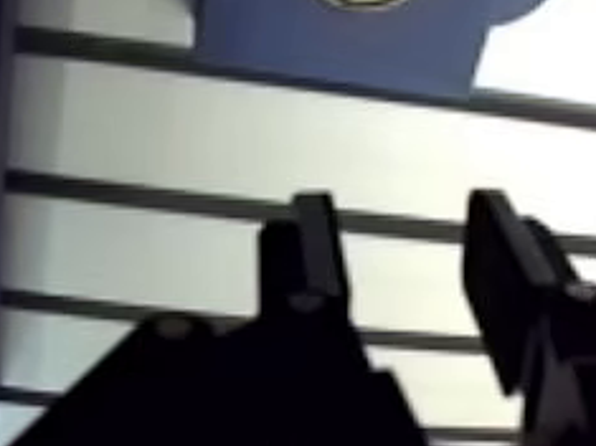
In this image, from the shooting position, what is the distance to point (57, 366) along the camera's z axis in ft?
1.13

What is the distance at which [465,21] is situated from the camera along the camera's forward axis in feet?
0.80

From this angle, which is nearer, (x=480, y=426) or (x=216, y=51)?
(x=216, y=51)

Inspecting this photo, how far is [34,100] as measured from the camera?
277mm

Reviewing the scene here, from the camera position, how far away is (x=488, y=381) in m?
0.37

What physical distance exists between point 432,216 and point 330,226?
157mm

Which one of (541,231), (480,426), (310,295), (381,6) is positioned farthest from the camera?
(480,426)

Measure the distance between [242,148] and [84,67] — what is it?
0.175ft

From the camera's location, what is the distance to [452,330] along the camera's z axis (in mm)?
346

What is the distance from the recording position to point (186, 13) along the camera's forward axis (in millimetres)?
264

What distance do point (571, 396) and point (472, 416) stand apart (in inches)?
10.64

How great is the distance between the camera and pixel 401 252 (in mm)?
323

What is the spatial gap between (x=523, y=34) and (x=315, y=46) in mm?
70

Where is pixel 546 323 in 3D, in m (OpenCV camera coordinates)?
(0.036, 0.015, 0.138)

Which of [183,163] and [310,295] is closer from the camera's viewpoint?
[310,295]

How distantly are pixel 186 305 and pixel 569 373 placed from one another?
0.22 meters

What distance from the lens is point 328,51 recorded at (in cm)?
24.7

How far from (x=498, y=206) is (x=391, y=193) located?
0.450ft

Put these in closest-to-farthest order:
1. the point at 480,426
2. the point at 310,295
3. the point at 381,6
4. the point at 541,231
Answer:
the point at 310,295 < the point at 541,231 < the point at 381,6 < the point at 480,426

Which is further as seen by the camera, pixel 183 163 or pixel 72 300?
pixel 72 300

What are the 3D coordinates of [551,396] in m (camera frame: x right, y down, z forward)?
(0.035, 0.024, 0.131)

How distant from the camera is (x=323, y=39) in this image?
24.4 centimetres

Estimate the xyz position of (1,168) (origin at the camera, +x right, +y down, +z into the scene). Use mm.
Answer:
(-86, -15, 272)
